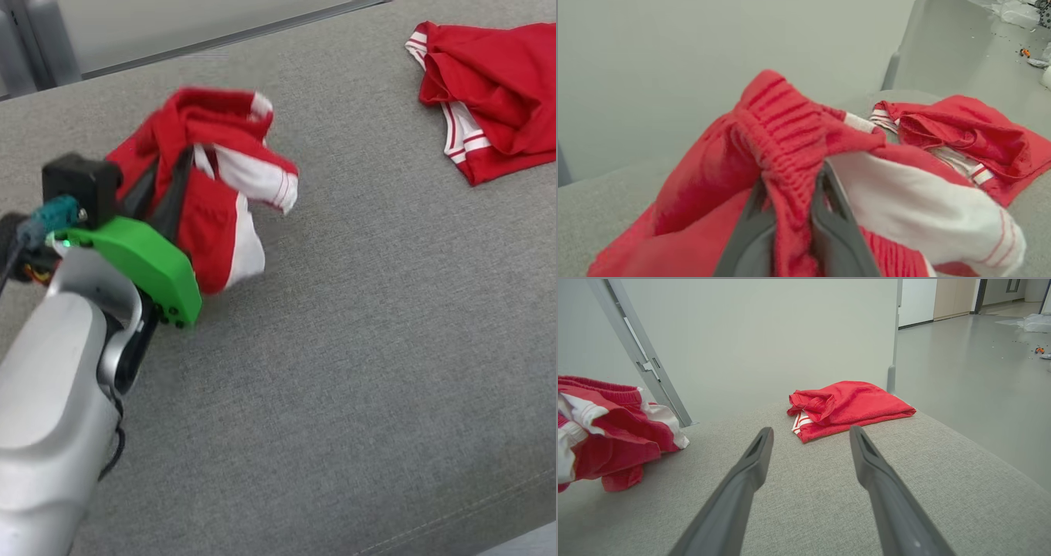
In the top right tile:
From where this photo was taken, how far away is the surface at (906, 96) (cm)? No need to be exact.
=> Approximately 57 cm.
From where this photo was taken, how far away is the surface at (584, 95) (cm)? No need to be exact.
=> Approximately 52 cm.
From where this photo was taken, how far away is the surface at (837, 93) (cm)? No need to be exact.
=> Approximately 98 cm.
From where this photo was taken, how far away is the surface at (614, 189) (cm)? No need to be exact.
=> Approximately 29 cm.
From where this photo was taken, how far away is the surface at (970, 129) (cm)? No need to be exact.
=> Approximately 40 cm.
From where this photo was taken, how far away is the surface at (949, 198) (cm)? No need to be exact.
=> Approximately 11 cm.
